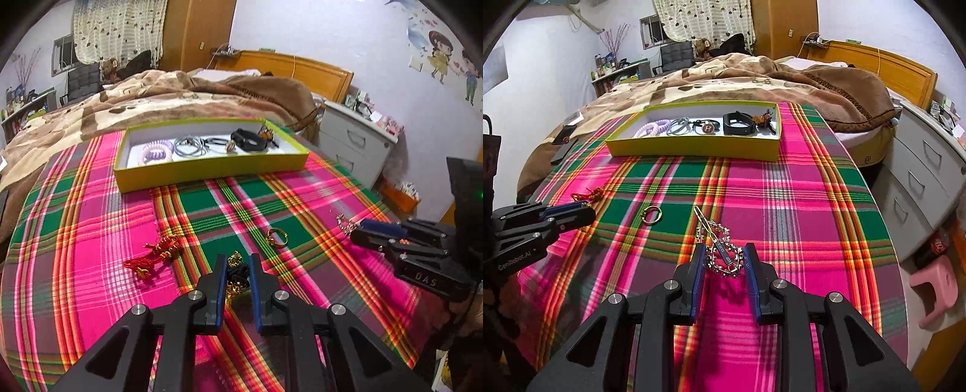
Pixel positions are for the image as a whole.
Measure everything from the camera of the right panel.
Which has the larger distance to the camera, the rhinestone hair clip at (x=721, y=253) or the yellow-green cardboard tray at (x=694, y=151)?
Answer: the yellow-green cardboard tray
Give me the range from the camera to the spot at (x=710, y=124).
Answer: around 28 centimetres
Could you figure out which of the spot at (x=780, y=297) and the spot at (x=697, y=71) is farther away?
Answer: the spot at (x=697, y=71)
